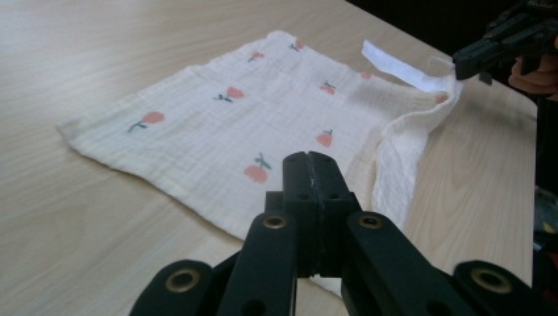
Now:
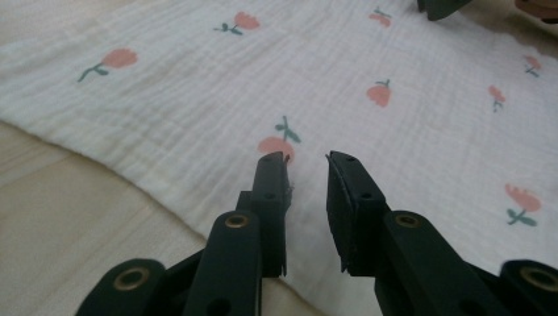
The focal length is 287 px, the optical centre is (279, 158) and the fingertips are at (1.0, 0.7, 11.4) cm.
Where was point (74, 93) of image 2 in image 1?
[126, 139]
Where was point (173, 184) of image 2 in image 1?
[191, 193]
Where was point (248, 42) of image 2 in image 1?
[236, 107]
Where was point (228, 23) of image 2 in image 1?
[222, 94]
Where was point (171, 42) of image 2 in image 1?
[186, 107]
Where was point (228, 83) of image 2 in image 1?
[223, 133]
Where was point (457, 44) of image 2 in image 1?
[382, 106]
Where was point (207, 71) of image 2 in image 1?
[209, 125]
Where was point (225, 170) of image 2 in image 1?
[223, 185]
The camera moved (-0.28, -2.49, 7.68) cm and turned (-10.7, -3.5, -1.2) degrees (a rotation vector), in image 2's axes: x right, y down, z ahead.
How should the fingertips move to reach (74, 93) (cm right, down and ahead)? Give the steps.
Same point in image 1: (126, 139)
Lens distortion: small
With the camera's turn undone = (126, 139) rotated by (10.7, 3.5, 1.2) degrees = (145, 82)
Parallax in x = 145 - 74 = 71 px
Pixels from centre = 145 - 279 = -134 px
Depth = (focal length × move right - pixels from centre × move ahead) / parallax = (287 × (-0.28) - (-134) × 7.68) / 71 = (-80.36 - (-1029.12)) / 71 = 948.76 / 71 = 13.4 cm
Right of the camera = (x - centre x) × depth / focal length = (74 - 279) × 13.4 / 287 = -9.6 cm
Down from the camera = (y - centre y) × depth / focal length = (93 - 158) × 13.4 / 287 = -3.0 cm
Offset = (right, down, depth) - fingertips = (-9.6, -3.0, 13.4) - (1.0, 0.7, 11.4) = (-10.6, -3.7, 2.0) cm
Would closing now pinch that exact spot? no
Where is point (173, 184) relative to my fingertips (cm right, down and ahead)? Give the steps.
Same point in image 1: (191, 193)
Lens distortion: small
With the camera's turn undone = (191, 193) rotated by (10.7, 3.5, 1.2) degrees = (210, 137)
Parallax in y = 137 - 184 = -47 px
Pixels from centre = 137 - 158 = -21 px
Depth = (focal length × move down - pixels from centre × move ahead) / parallax = (287 × (-2.49) - (-21) × 7.68) / (-47) = (-714.63 - (-161.28)) / (-47) = -553.35 / (-47) = 11.8 cm
Right of the camera = (x - centre x) × depth / focal length = (173 - 279) × 11.8 / 287 = -4.4 cm
Down from the camera = (y - centre y) × depth / focal length = (184 - 158) × 11.8 / 287 = 1.1 cm
Offset = (right, down, depth) - fingertips = (-4.4, 1.1, 11.8) - (1.0, 0.7, 11.4) = (-5.4, 0.4, 0.4) cm
Would closing now pinch that exact spot? no
